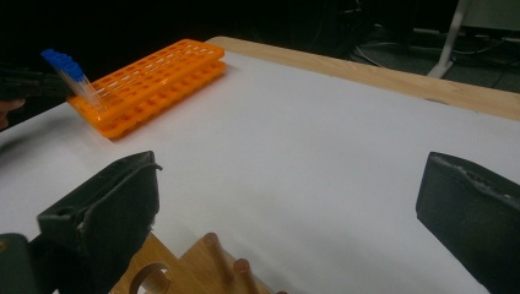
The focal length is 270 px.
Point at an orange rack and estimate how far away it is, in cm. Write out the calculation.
Location: (141, 88)
Endpoints: (88, 121), (213, 45)
Size in pixels = √((213 - 88)² + (121 - 45)²) = 146 px
Real size ≈ 24.1 cm
Depth = focal length · real size / size in pixels = 270 · 24.1 / 146 = 44.6 cm
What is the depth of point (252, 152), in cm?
33.1
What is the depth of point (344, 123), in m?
0.35
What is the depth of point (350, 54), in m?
1.83
